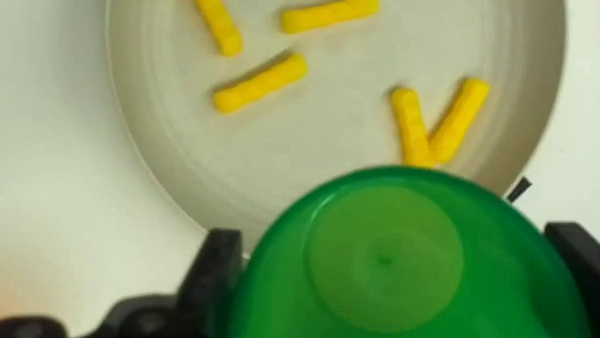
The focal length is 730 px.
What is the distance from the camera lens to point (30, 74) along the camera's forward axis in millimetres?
363

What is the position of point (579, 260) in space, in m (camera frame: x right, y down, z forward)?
(0.054, 0.018, 0.144)

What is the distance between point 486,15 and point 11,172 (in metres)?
0.277

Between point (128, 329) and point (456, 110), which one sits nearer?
point (128, 329)

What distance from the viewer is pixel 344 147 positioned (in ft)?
1.350

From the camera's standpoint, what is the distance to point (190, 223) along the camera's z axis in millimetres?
399

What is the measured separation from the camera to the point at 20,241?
374 mm

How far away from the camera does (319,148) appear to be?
40.8 centimetres

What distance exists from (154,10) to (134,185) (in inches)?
3.69

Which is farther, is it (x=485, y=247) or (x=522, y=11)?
(x=522, y=11)

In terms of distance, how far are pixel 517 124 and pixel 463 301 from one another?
0.301m

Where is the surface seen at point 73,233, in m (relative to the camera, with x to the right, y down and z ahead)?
(-0.121, 0.034, 0.381)

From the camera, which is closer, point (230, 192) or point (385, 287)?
point (385, 287)

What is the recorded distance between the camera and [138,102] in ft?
1.189

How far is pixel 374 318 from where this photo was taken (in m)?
0.142

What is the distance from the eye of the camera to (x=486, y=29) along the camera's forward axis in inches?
16.71

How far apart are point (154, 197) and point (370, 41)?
0.147m
